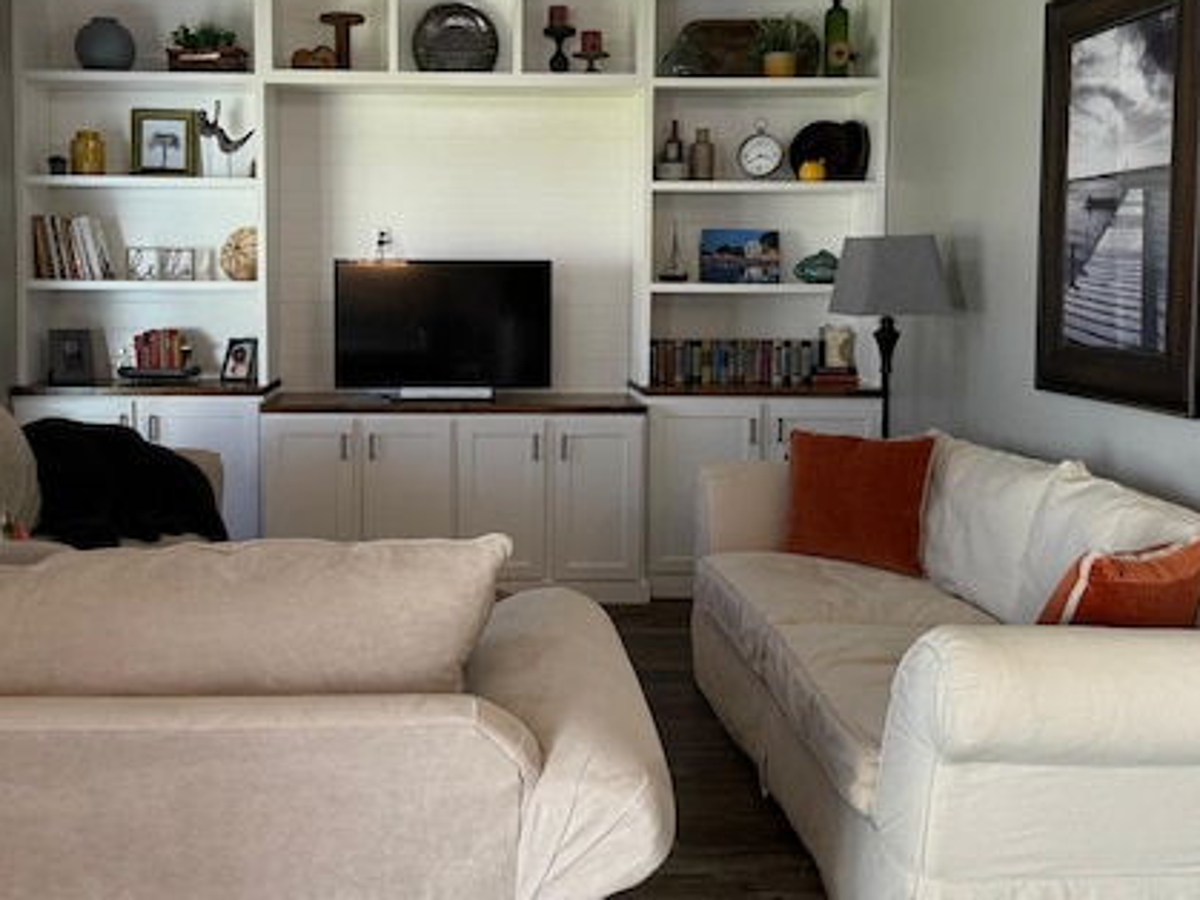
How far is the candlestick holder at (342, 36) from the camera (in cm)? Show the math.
Endpoints: (342, 10), (342, 70)
Physical size: about 25.5 cm
Apparent size = 70 - 10 = 60 px
Focal length: about 1270 px
Distance = focal length * physical size / apparent size = 1270 * 25.5 / 60 = 539.8 cm
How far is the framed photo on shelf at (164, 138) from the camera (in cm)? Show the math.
Endpoints: (131, 142), (198, 142)
Physical size: about 29.2 cm
Apparent size = 198 - 131 = 67 px
Distance = focal length * physical size / apparent size = 1270 * 29.2 / 67 = 553.5 cm
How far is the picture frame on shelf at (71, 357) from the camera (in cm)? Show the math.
Endpoints: (71, 328), (71, 386)
Physical size: about 24.5 cm
Apparent size = 386 - 328 = 58 px
Distance = focal length * physical size / apparent size = 1270 * 24.5 / 58 = 536.5 cm
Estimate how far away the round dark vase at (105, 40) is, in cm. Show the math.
Endpoints: (73, 45), (136, 45)
Physical size: about 26.2 cm
Apparent size = 136 - 73 = 63 px
Distance = focal length * physical size / apparent size = 1270 * 26.2 / 63 = 528.2 cm
